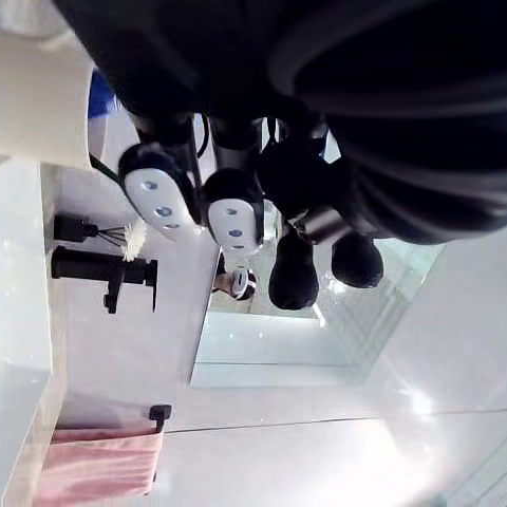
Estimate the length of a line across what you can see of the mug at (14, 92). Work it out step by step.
Real size: about 7.8 cm
Opposite edges: (3, 155), (24, 37)
Size in pixels = sqrt((24 - 3)^2 + (155 - 37)^2) = 120 px
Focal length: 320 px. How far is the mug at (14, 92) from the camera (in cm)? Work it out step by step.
Distance = focal length * real size / size in pixels = 320 * 7.8 / 120 = 20.8 cm
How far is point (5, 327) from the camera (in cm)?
49.5
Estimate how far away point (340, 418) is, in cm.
119.5
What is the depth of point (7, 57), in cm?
18.9
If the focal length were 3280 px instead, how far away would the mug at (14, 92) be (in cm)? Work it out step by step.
Distance = focal length * real size / size in pixels = 3280 * 7.8 / 120 = 213.2 cm
